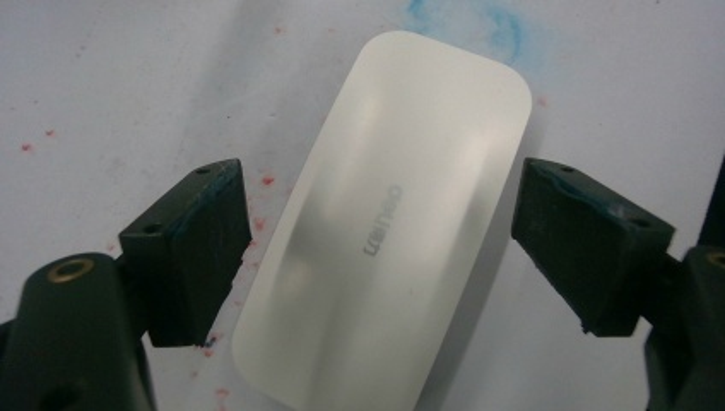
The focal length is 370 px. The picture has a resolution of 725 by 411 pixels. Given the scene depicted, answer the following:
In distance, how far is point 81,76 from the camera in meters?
0.171

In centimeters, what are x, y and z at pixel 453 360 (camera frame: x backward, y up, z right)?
(-13.7, -5.7, 3.4)

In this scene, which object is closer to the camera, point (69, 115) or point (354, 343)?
point (354, 343)

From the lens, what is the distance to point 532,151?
14.7 centimetres

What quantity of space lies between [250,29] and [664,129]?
6.94 inches

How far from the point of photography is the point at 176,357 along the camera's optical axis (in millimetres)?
148

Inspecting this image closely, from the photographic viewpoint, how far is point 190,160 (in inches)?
6.29

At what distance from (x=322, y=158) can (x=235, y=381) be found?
93 millimetres

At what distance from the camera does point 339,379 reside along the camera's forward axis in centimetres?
12.0

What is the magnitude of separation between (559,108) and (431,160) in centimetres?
6.3

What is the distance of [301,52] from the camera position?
162 millimetres

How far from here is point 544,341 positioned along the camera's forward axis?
0.135 metres

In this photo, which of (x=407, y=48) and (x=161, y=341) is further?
(x=407, y=48)

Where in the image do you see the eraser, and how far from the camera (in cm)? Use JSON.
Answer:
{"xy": [385, 232], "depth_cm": 12.5}

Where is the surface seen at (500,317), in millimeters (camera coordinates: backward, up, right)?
(-138, -42, 51)

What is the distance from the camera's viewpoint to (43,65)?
0.568 ft

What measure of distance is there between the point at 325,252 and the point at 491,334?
0.069 meters

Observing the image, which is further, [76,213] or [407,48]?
[76,213]
